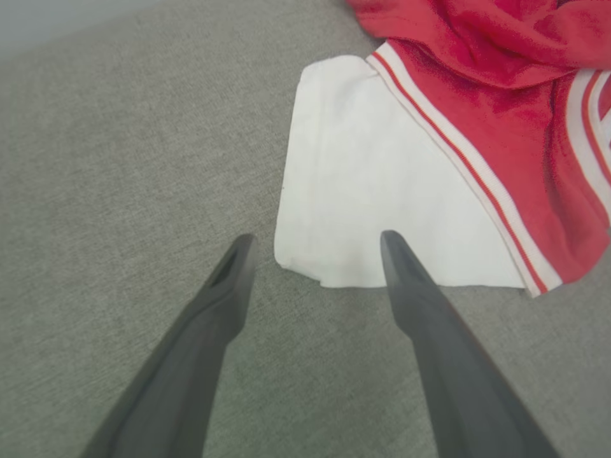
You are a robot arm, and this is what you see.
The surface at <599, 62> appears at a camera distance of 15 cm.
From the lens, the surface at <589, 111> is about 16 cm away.
From where the picture was taken, the surface at <603, 202> is about 15 cm away.
The camera is separated from the surface at <179, 187> by 17 cm.
The camera's distance to the surface at <378, 21> comes out to 20 cm.
In camera coordinates, the surface at <485, 119> has a depth of 17 cm.
The distance between the lens and the surface at <189, 266> is 16 cm.
